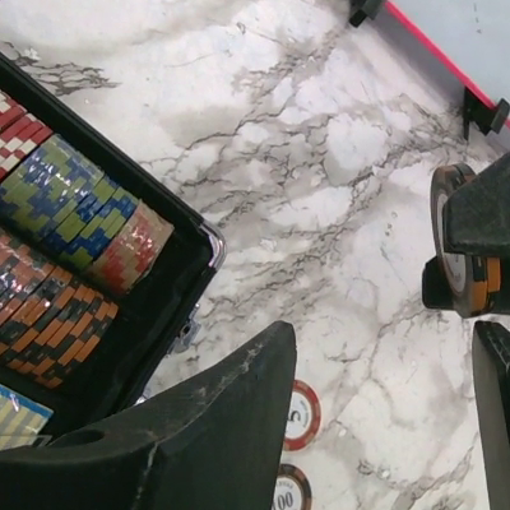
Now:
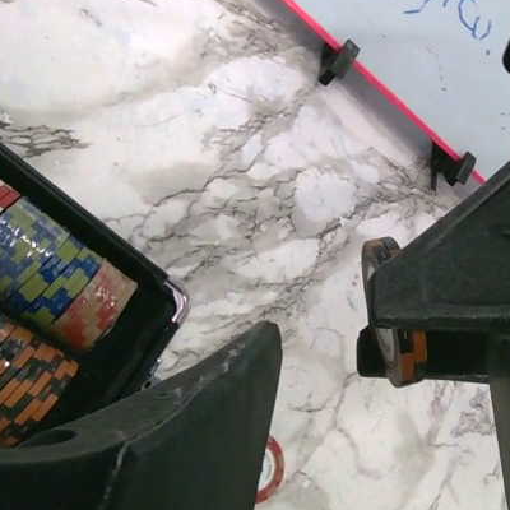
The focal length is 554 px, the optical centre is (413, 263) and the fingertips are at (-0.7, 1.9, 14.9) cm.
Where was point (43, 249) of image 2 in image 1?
[79, 188]
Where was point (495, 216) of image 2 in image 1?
out of view
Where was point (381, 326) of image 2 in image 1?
[454, 253]
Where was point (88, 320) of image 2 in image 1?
[126, 262]
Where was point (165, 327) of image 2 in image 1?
[202, 271]
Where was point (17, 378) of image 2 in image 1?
[58, 318]
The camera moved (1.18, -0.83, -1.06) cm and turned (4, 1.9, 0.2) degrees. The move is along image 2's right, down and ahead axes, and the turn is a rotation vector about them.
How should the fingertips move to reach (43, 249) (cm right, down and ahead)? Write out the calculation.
Same point in image 1: (79, 188)
Lens distortion: small
Corrected for the turn = (79, 188) rotated by (-4, -1.9, -0.2) degrees = (56, 227)
Parallax in y = 227 − 249 = -22 px
Pixels from centre = 227 − 263 = -36 px
Depth = (focal length × move down − pixels from centre × move ahead) ÷ parallax = (554 × (-0.83) − (-36) × (-1.06)) ÷ (-22) = (-459.82 − 38.16) ÷ (-22) = -497.98 ÷ (-22) = 22.6 cm
Right of the camera ≈ -15.3 cm
Down from the camera ≈ -0.6 cm
Offset = (right, down, depth) − fingertips = (-15.3, -0.6, 22.6) − (-0.7, 1.9, 14.9) = (-14.6, -2.5, 7.7) cm
Would the fingertips close on that exact spot? no
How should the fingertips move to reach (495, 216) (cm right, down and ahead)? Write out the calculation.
Same point in image 1: out of view, so can't triangulate
Depth by eye ≈ 13.3 cm
Right of the camera = (x − centre x) × depth ÷ focal length = (495 − 413) × 13.3 ÷ 554 = 2.0 cm
Down from the camera = (y − centre y) × depth ÷ focal length = (216 − 263) × 13.3 ÷ 554 = -1.1 cm
Offset = (right, down, depth) − fingertips = (2.0, -1.1, 13.3) − (-0.7, 1.9, 14.9) = (2.7, -3.0, -1.6) cm
Would the fingertips close on that exact spot? no
